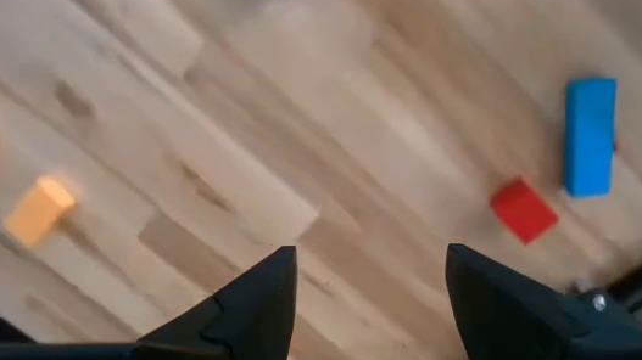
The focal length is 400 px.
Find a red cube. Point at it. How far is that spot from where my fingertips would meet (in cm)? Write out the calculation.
Where the fingertips would meet: pixel (376, 262), depth ≈ 10.9 cm
Red cube: pixel (522, 211), depth ≈ 27.6 cm
Forward = object depth − fingertip depth = 27.6 − 10.9 = 16.7 cm
Right of the fingertips ≈ 11.8 cm
Down from the fingertips ≈ -0.7 cm
Distance = √(forward² + right² + down²) = √(16.7² + 11.8² + (-0.7)²) = 20.5 cm
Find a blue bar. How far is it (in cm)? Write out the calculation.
Position in the image: (591, 136)
Edges: (589, 196), (591, 78)
Apparent size = √((591 − 589)² + (196 − 78)²) = 118 px
Actual size ≈ 7.9 cm
Distance = focal length × actual size / apparent size = 400 × 7.9 / 118 = 26.8 cm
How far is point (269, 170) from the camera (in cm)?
30.7
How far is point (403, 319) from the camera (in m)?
0.340
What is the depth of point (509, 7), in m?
0.250
